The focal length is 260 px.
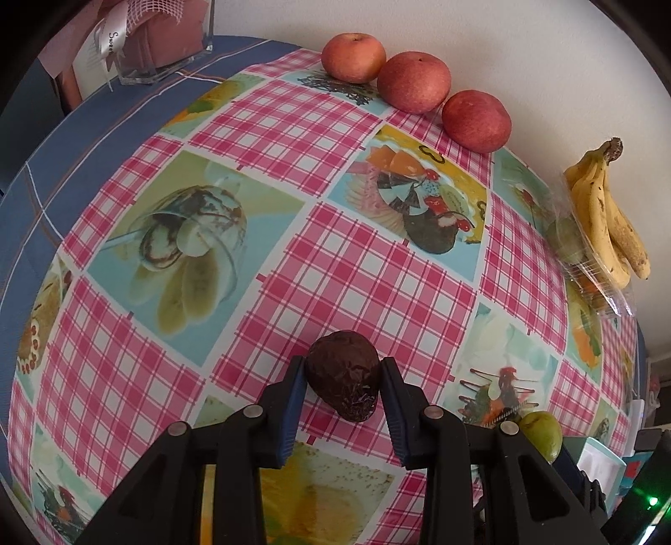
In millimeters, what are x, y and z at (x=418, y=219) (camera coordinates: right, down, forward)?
(53, -51, 162)

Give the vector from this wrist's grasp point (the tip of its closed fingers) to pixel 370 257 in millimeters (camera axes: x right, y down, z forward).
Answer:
(18, -57, 17)

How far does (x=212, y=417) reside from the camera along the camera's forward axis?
4.20 inches

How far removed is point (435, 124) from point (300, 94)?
0.143m

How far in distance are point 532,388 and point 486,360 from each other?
0.061 metres

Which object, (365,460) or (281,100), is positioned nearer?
(365,460)

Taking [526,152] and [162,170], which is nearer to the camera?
[162,170]

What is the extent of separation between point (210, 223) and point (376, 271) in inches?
4.02

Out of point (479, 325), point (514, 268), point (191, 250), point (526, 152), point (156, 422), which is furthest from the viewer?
point (526, 152)

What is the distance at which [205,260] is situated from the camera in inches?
5.04

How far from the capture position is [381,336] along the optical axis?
0.450 feet

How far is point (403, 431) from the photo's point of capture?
6.8 centimetres

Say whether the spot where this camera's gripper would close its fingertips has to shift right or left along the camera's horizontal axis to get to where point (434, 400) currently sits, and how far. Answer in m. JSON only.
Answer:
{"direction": "right", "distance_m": 0.055}

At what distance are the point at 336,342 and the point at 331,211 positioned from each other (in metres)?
0.083

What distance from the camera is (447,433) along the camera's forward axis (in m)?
0.062

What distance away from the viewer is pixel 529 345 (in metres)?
0.157

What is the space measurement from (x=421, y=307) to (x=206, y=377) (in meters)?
0.124

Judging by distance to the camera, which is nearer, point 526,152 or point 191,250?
point 191,250

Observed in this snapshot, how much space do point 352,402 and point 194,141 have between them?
8.02 inches

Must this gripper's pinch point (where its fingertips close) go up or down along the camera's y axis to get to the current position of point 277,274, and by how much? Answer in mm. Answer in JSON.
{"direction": "up", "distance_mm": 46}

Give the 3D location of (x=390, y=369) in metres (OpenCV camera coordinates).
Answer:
(0.020, 0.030, 0.100)

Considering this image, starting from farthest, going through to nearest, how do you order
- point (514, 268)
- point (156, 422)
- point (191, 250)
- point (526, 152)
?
point (526, 152), point (514, 268), point (191, 250), point (156, 422)

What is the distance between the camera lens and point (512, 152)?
245 millimetres

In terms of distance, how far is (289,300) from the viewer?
13.2cm

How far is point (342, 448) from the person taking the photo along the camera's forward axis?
116 millimetres

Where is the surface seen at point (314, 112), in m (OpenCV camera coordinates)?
(-0.021, -0.153, 0.175)

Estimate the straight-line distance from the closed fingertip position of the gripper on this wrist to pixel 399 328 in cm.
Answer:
3.9
